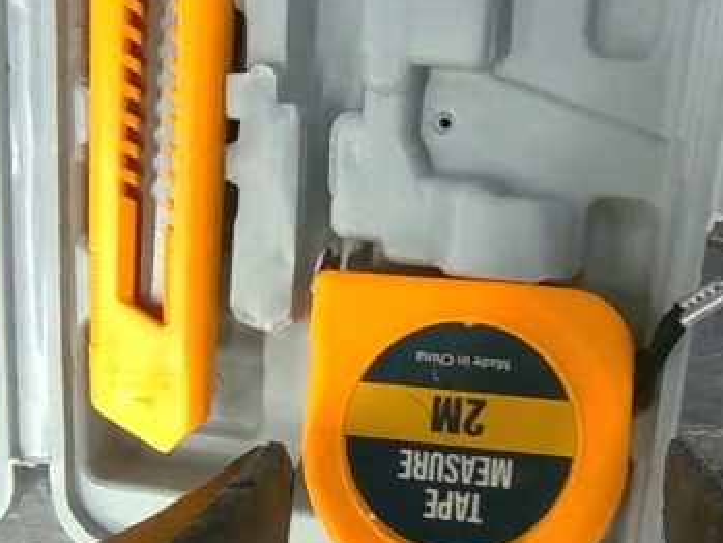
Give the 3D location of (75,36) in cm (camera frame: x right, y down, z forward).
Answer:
(-5.0, -4.2, 17.4)

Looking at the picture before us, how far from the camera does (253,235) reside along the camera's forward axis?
17.3cm

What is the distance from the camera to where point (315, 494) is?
158 millimetres

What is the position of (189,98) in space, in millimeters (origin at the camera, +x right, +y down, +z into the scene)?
(-29, -30, 167)

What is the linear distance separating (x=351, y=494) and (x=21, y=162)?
87 millimetres

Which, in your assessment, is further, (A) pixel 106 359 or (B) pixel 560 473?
(A) pixel 106 359

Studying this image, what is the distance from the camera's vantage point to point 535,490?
0.494 ft

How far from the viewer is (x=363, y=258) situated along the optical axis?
0.173m

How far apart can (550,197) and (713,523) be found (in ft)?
0.245

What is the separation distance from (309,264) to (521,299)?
0.043 metres

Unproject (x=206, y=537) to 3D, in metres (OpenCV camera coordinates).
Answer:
(-0.018, 0.031, 0.104)

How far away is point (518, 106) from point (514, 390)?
52 millimetres

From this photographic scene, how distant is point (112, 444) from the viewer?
18.9 centimetres

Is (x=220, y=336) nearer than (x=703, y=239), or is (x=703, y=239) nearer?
(x=703, y=239)

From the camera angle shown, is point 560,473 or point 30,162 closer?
point 560,473

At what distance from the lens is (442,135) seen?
0.553ft

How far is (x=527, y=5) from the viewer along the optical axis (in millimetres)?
163

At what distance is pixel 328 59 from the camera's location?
0.171 m

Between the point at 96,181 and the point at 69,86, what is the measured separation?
0.018m

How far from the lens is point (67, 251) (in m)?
0.178

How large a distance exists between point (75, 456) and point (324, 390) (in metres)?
0.059
